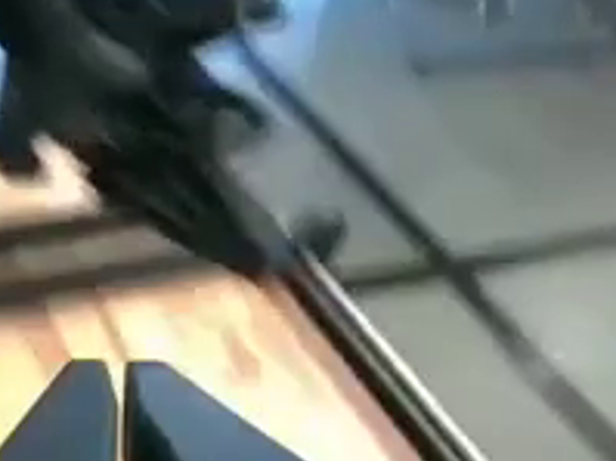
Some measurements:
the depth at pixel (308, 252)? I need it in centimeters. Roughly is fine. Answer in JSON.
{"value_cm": 79}
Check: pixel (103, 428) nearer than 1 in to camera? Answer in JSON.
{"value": false}
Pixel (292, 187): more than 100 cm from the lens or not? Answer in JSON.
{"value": true}
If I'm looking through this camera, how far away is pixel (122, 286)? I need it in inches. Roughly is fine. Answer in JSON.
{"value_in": 28}
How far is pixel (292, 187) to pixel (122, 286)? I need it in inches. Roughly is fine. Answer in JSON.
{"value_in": 64}
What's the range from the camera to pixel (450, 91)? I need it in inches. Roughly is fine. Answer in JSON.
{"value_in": 113}
